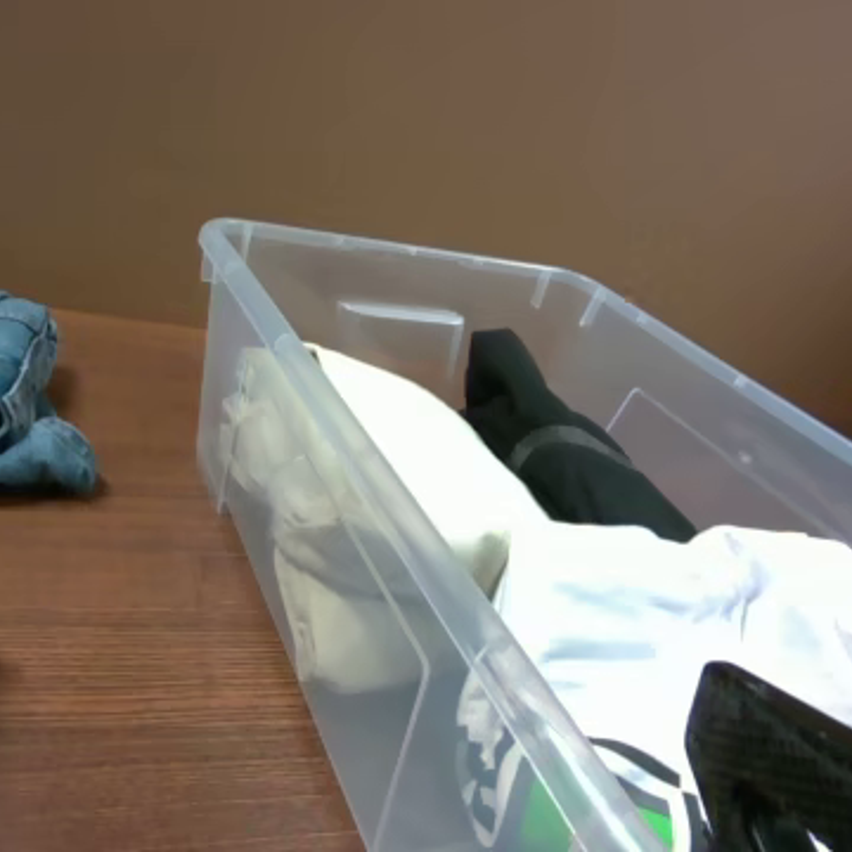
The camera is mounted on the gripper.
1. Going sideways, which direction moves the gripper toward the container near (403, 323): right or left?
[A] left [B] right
[B] right
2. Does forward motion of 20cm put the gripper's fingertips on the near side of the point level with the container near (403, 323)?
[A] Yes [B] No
[A] Yes
